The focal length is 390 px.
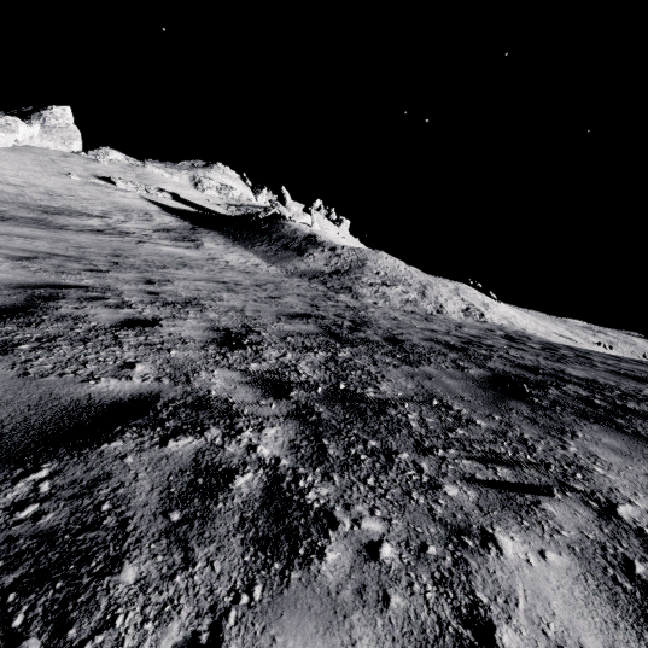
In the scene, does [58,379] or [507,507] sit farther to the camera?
[58,379]

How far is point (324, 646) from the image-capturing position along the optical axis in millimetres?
1080

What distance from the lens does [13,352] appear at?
102 inches

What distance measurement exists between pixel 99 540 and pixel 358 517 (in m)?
0.99

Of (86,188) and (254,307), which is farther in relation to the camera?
(86,188)

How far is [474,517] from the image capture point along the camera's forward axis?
71.3 inches

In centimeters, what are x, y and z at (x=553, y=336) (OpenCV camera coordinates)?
(1254, 63, 2213)

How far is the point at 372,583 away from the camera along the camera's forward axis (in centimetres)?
133

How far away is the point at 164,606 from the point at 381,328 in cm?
708

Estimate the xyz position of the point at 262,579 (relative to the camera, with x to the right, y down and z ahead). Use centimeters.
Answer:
(-20, 83, 126)

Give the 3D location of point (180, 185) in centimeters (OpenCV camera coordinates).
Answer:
(-1721, -1659, 4465)

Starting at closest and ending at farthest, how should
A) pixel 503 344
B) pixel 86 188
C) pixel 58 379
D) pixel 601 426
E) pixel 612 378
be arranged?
1. pixel 58 379
2. pixel 601 426
3. pixel 612 378
4. pixel 503 344
5. pixel 86 188

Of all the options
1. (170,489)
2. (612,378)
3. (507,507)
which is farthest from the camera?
(612,378)

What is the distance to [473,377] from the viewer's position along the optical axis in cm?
467

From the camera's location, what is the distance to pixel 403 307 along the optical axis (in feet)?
54.1

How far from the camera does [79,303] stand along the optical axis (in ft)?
14.3

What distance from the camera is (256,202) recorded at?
51.7m

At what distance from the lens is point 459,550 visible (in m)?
1.56

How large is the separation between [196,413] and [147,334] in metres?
1.78

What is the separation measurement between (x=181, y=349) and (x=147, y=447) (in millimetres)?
1796

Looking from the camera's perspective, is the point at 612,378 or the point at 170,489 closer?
the point at 170,489

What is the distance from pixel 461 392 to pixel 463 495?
6.67 feet

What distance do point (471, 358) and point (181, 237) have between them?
20.4 meters
